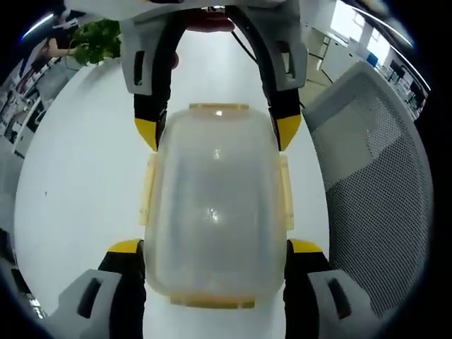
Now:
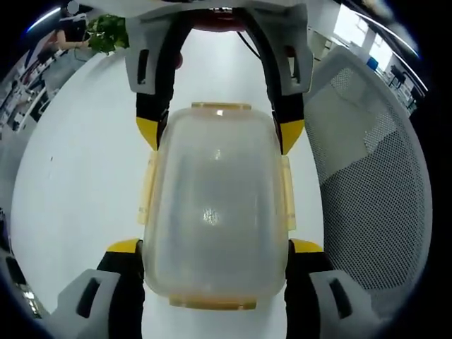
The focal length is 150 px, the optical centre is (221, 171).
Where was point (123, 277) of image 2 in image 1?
on the gripper
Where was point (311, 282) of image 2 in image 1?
on the gripper
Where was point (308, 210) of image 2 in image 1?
hidden
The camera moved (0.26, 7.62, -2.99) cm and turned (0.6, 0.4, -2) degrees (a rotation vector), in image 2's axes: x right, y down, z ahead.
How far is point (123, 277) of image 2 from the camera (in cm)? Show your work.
Same point in image 1: it moves with the camera, so can't triangulate
Depth by eye ≈ 5.0 cm
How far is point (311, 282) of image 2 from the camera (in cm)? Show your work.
Same point in image 1: it moves with the camera, so can't triangulate
Depth by eye ≈ 4.8 cm
